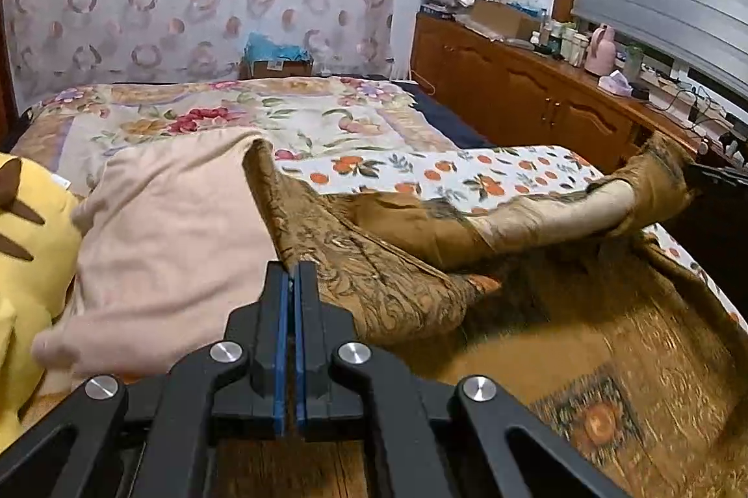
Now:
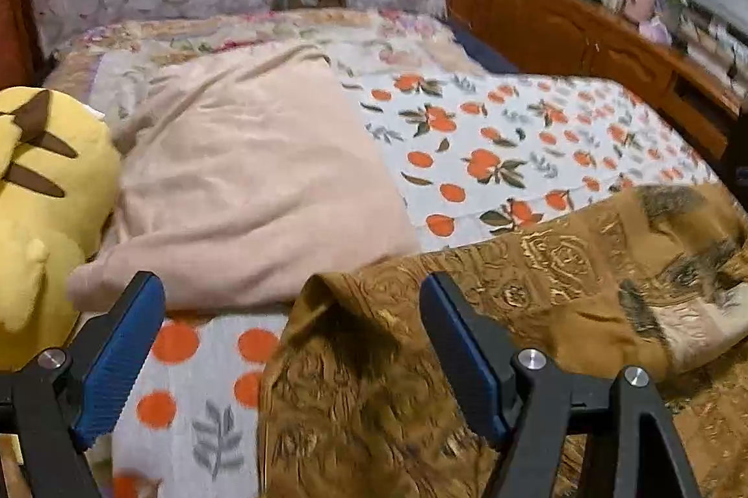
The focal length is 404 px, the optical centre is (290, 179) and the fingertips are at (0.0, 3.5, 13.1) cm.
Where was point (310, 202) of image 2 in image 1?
[236, 287]
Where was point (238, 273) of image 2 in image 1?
[169, 347]
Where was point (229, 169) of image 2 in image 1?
[169, 255]
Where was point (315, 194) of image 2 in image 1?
[240, 280]
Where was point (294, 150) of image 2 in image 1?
[225, 240]
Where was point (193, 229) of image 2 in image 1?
[136, 307]
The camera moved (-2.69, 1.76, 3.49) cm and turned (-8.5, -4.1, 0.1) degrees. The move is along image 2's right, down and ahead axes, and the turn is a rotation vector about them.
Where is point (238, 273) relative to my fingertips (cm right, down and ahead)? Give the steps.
Same point in image 1: (169, 347)
Lens distortion: too large to triangulate
Depth by eye ≈ 19.0 cm
Right of the camera ≈ -2.5 cm
Down from the camera ≈ 4.6 cm
From the fingertips = (right, down, depth) − fingertips = (-2.5, 4.6, 19.0) − (0.0, 3.5, 13.1) = (-2.5, 1.1, 5.9) cm
If I closed now, would that point be between the fingertips? no
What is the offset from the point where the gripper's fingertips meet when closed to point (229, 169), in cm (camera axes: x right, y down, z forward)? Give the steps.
Same point in image 1: (169, 255)
Lens distortion: too large to triangulate
Depth by eye ≈ 23.7 cm
Right of the camera = (x − centre x) × depth ÷ focal length = (229 − 290) × 23.7 ÷ 404 = -3.6 cm
Down from the camera = (y − centre y) × depth ÷ focal length = (169 − 179) × 23.7 ÷ 404 = -0.6 cm
From the fingertips = (right, down, depth) − fingertips = (-3.6, -0.6, 23.7) − (0.0, 3.5, 13.1) = (-3.6, -4.1, 10.6) cm
If I closed now, would that point be between the fingertips? no
